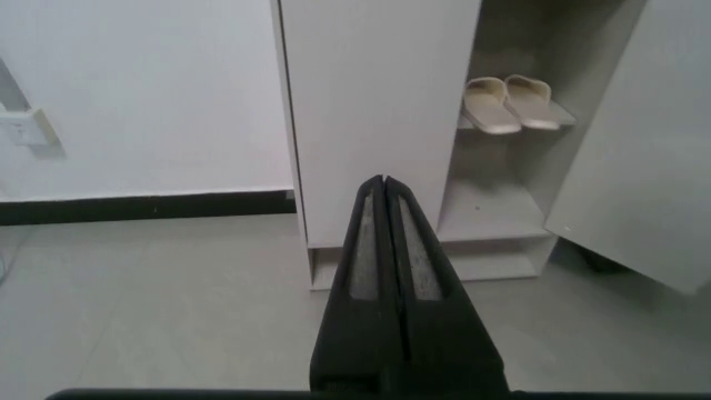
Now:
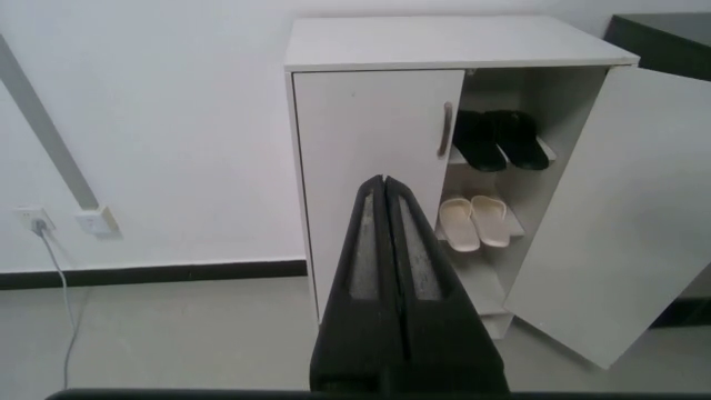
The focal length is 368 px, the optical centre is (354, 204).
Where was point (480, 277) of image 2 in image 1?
[509, 197]
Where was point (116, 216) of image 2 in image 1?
[54, 124]
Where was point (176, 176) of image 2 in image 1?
[125, 62]
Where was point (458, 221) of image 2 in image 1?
[488, 107]
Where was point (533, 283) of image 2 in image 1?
[590, 185]
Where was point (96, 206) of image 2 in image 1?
[25, 106]
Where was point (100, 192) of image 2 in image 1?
[29, 88]
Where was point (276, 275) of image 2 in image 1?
[258, 211]
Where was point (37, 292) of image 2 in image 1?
out of view
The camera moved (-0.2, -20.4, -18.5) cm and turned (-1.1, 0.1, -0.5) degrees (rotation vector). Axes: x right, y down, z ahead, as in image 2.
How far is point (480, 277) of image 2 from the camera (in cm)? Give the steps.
Same point in image 1: (509, 197)
Lens distortion: small
With the camera's turn undone = (509, 197) rotated by (1.1, -0.1, 0.5) degrees = (508, 191)
Shift in y = 191 - 277 = -86 px
Pixels from centre = 191 - 204 = -13 px
Depth = (focal length * move down - pixels from centre * move ahead) / shift = (368 * (-20.4) - (-13) * (-18.5)) / (-86) = (-7507.2 - 240.5) / (-86) = -7747.7 / (-86) = 90.1 cm
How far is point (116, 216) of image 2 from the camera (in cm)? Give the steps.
Same point in image 1: (54, 124)
Lens distortion: small
With the camera's turn undone = (54, 124) rotated by (1.1, -0.1, 0.5) degrees = (52, 114)
Shift in y = 114 - 216 = -102 px
Pixels from centre = 114 - 204 = -90 px
Depth = (focal length * move down - pixels from centre * move ahead) / shift = (368 * (-20.4) - (-90) * (-18.5)) / (-102) = (-7507.2 - 1665) / (-102) = -9172.2 / (-102) = 89.9 cm
